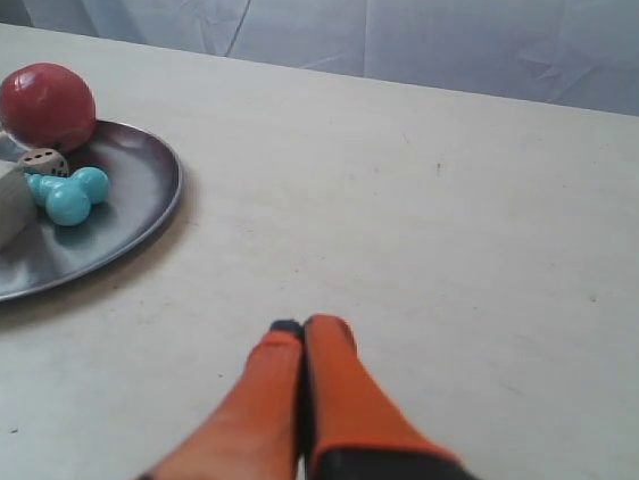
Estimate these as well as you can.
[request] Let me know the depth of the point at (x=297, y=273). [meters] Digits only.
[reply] 0.40
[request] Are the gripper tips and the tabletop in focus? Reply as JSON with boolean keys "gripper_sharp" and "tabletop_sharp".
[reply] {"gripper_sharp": false, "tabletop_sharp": true}
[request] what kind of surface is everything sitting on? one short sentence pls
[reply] Everything is on a pale, mostly bare tabletop with a few small dark marks.
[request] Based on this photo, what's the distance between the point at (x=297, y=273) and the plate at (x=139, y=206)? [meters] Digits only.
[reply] 0.15
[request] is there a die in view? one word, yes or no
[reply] Yes
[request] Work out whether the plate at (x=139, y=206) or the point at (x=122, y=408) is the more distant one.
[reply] plate at (x=139, y=206)
